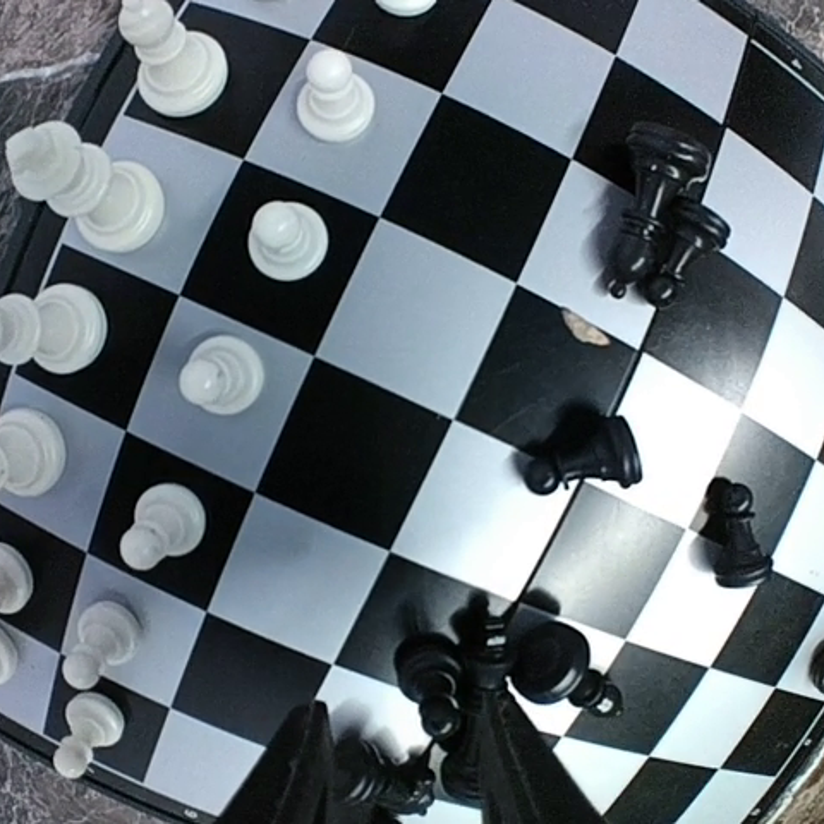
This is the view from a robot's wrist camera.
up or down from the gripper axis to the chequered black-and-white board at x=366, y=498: up
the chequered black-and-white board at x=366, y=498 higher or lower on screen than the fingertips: higher
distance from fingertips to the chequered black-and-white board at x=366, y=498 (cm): 4.8
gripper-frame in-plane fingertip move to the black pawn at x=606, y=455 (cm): 4.0 right; 3.4 up
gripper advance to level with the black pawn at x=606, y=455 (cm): 3.7
